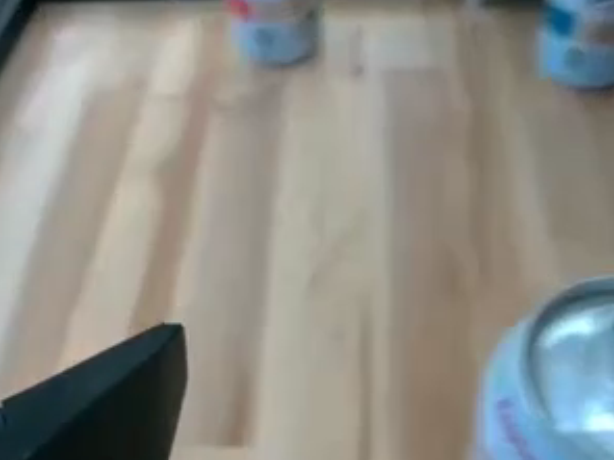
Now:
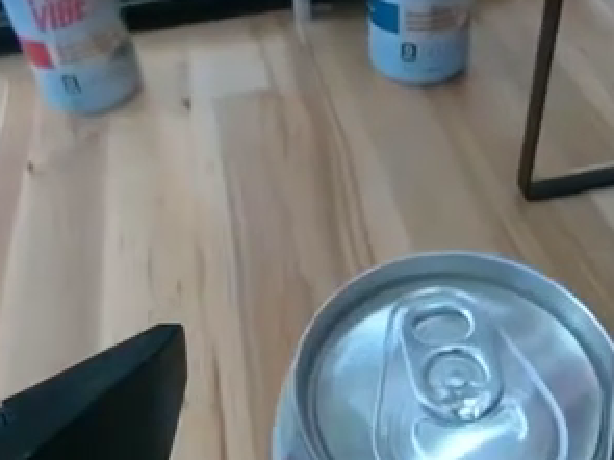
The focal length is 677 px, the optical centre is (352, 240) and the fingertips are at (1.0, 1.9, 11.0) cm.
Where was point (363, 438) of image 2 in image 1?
[559, 401]
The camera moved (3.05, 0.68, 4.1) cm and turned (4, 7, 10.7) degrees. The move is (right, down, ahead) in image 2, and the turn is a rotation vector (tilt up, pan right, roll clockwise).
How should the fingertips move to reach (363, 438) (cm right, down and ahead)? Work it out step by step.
In image 1: (559, 401)
Lens distortion: small
With the camera's turn undone = (559, 401) rotated by (-4, -7, -10.7) degrees = (504, 412)
Shift in x = 504 − 363 = 141 px
Pixels from centre = 504 − 352 = 152 px
Depth = (focal length × move right − pixels from centre × move ahead) ÷ shift = (677 × 3.05 − 152 × 4.1) ÷ 141 = (2064.85 − 623.2) ÷ 141 = 1441.65 ÷ 141 = 10.2 cm
Right of the camera = (x − centre x) × depth ÷ focal length = (363 − 352) × 10.2 ÷ 677 = 0.2 cm
Down from the camera = (y − centre y) × depth ÷ focal length = (438 − 240) × 10.2 ÷ 677 = 3.0 cm
Offset = (right, down, depth) − fingertips = (0.2, 3.0, 10.2) − (1.0, 1.9, 11.0) = (-0.8, 1.1, -0.8) cm
Would closing now pinch that exact spot? yes
